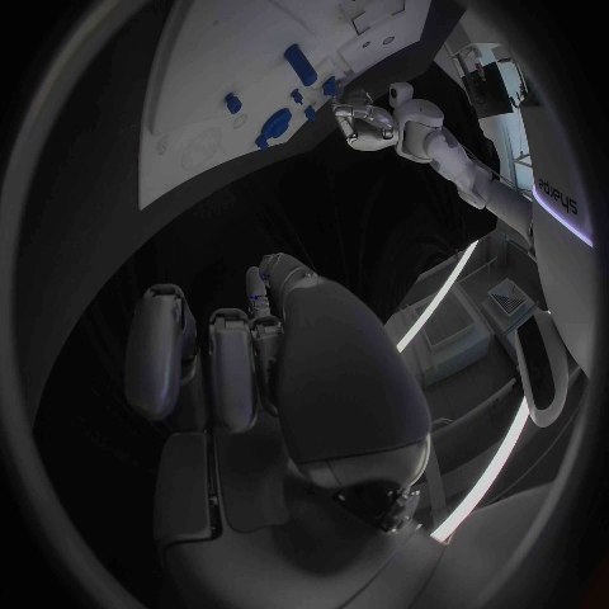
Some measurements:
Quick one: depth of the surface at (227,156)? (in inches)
9.6 inches
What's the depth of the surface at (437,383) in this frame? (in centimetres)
195.7 centimetres
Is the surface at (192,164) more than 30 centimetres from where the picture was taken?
No
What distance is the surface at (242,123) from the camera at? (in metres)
0.191 metres
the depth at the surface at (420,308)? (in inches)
85.5 inches
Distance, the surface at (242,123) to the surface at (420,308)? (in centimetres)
273.2 centimetres
